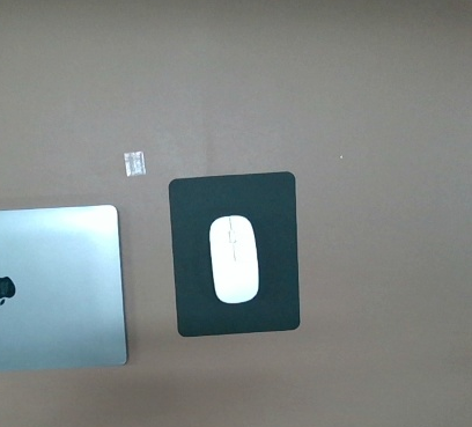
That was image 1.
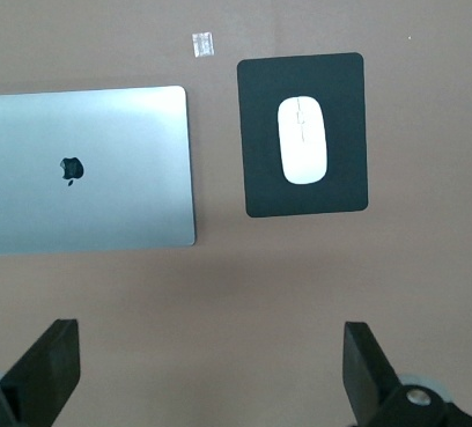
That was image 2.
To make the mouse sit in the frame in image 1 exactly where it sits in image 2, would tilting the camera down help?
Yes.
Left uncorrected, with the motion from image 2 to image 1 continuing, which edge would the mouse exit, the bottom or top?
Bottom.
